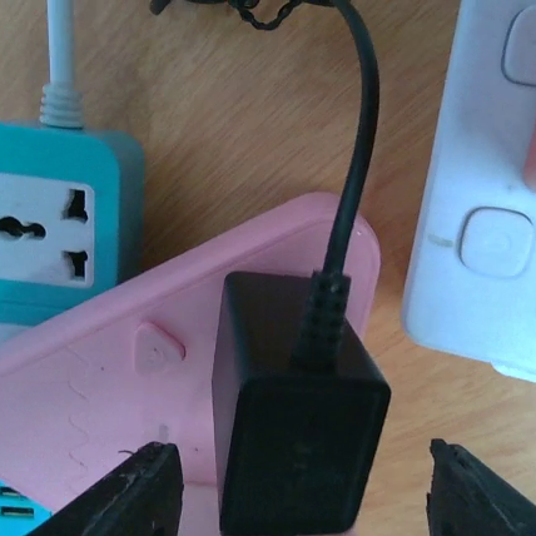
The teal strip near (40, 238) doesn't move. Which way, right or left, does the black plug near (302, 415) need to travel in the image to reach it?
Left
The pink power strip near (92, 388) remains still. In the picture, must the teal strip near (40, 238) travel down or up to get to it?
Down
Relative to where the black plug near (302, 415) is in the frame, is the teal strip near (40, 238) up or down?
Up
